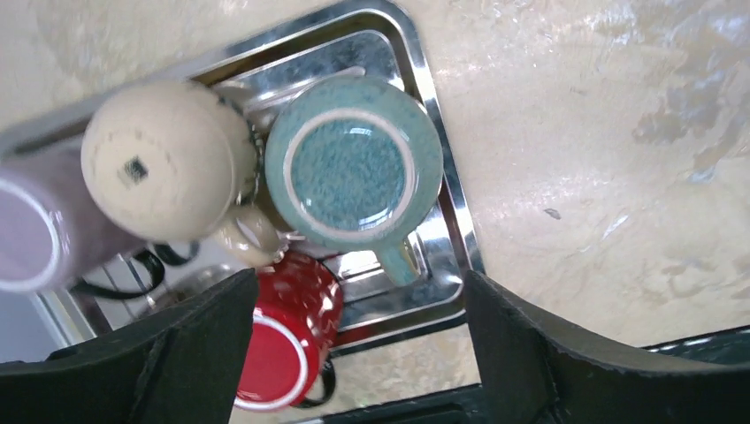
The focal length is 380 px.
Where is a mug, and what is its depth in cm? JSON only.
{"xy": [172, 154], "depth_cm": 20.1}
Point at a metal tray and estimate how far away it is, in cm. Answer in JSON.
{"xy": [355, 39], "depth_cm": 26.4}
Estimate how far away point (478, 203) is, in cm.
29.5
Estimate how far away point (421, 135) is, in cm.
20.4
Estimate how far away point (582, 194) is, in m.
0.29
